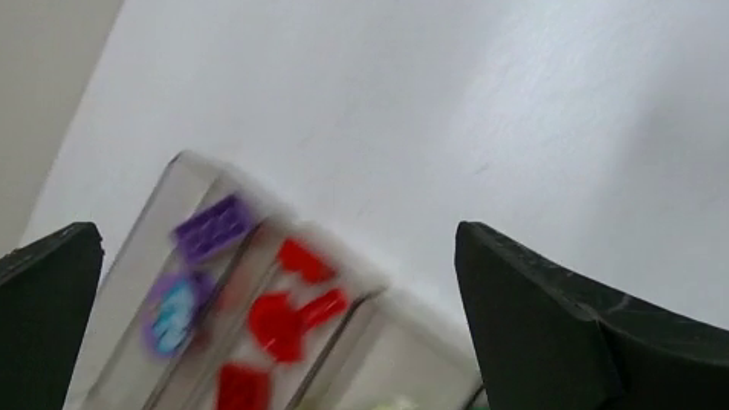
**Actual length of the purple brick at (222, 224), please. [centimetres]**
6.1 centimetres

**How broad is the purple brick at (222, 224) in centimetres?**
3.2 centimetres

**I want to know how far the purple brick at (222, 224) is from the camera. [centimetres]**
43.3 centimetres

